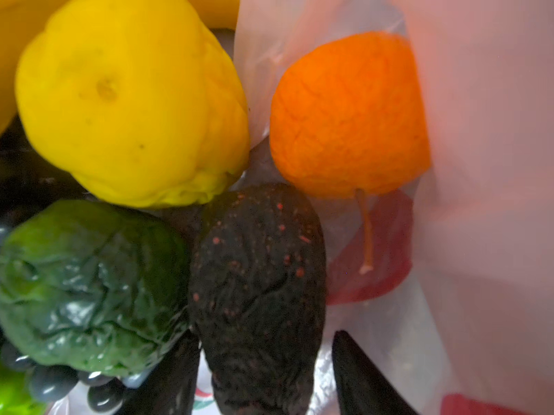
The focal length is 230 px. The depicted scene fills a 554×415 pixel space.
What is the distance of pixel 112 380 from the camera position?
0.385 ft

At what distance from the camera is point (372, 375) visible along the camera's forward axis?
6.8 cm

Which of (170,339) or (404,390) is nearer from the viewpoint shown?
(170,339)

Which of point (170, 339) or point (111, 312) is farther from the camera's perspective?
point (170, 339)

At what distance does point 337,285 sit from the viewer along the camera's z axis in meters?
0.114

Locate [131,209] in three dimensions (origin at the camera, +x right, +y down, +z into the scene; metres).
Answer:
(-0.055, 0.001, 0.085)

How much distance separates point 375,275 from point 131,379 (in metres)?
0.131

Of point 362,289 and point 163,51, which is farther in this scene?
point 362,289

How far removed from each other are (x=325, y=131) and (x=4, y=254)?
0.333 ft

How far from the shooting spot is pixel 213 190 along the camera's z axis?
92 mm

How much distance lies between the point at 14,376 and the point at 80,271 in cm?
9.2

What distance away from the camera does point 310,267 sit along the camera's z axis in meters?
0.071

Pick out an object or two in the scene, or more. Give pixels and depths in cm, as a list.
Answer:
- dark avocado (258, 287): 6.6 cm
- green avocado (89, 284): 6.5 cm
- lemon (129, 107): 5.9 cm

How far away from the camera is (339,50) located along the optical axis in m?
0.074

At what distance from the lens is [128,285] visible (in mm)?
71

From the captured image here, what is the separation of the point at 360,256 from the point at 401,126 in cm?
6.1

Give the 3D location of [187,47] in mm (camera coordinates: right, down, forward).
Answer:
(-25, -43, 65)

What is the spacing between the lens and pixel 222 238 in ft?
0.232
